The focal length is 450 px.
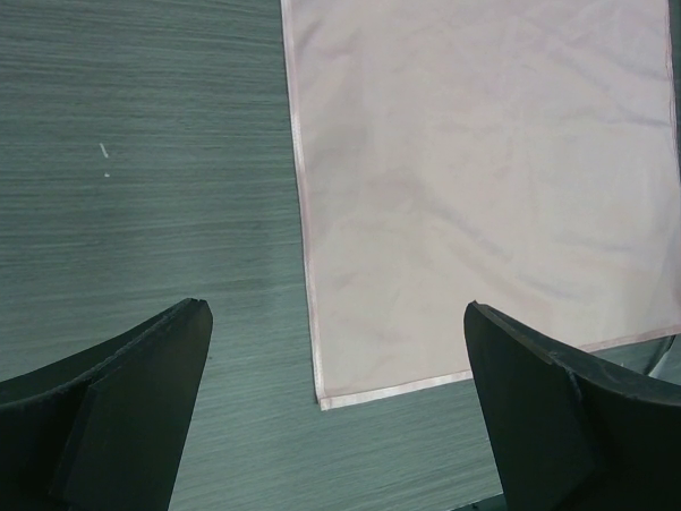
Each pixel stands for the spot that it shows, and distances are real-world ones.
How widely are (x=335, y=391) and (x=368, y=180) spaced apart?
18.2 cm

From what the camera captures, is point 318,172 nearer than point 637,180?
Yes

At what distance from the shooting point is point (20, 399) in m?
0.07

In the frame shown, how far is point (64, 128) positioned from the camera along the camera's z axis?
12.19 inches

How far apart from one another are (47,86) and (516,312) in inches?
17.22

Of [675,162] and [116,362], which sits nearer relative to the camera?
[116,362]

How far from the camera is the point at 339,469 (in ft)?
1.23

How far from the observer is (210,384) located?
0.34 m

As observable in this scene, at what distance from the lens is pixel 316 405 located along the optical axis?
0.37m

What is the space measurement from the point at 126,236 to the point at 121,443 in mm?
262

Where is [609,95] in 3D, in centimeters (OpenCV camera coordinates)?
(30.4, -18.1, 49.4)

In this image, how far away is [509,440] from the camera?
0.11 meters

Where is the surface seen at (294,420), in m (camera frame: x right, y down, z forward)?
(-0.038, 0.134, 0.361)

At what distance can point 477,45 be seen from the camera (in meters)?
0.43

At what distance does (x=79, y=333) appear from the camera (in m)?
0.31

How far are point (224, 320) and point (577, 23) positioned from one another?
48.2cm

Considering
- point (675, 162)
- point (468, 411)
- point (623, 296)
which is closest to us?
point (468, 411)

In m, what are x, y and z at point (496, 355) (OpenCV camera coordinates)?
(0.042, 0.027, 0.118)

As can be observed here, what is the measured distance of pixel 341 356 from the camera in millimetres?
376

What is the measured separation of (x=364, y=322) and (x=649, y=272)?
14.46 inches

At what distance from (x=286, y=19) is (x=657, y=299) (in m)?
0.51

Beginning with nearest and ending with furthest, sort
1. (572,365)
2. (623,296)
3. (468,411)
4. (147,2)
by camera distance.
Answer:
(572,365), (147,2), (468,411), (623,296)
